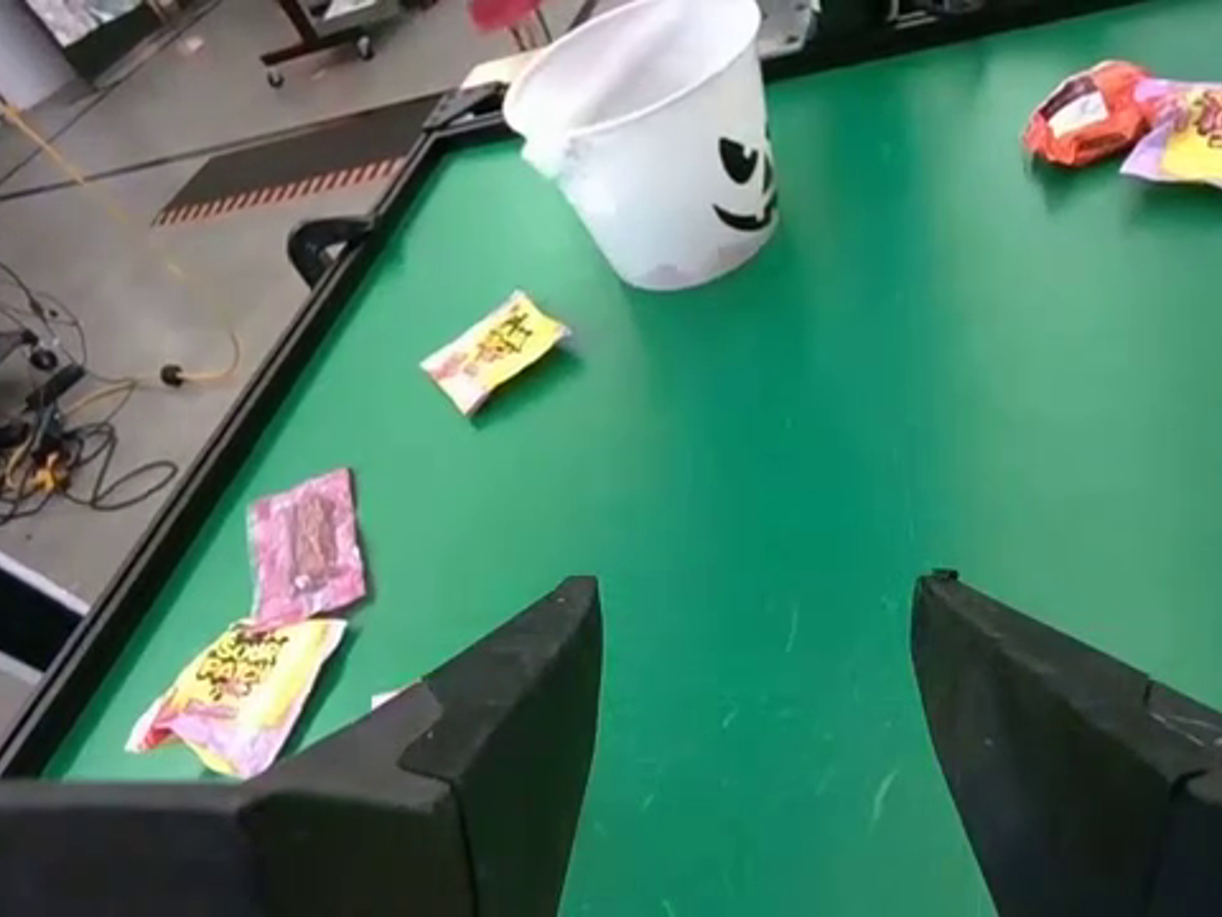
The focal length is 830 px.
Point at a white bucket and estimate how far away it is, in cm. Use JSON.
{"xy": [658, 64], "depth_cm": 49.9}
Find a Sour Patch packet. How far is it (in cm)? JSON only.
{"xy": [301, 520], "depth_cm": 45.7}
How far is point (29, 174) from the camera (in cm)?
432.1
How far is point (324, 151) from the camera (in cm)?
323.9
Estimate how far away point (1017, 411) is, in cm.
35.6
